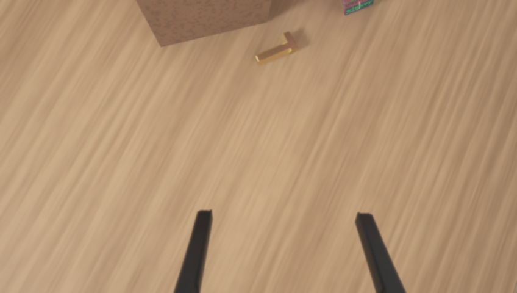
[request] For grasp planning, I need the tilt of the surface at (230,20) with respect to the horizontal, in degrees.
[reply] 90
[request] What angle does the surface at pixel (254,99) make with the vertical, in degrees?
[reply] 90
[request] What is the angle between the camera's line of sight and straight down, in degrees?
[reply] 8
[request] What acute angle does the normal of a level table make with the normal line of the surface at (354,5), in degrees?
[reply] 90
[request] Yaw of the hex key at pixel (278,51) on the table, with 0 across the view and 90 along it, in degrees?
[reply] 25
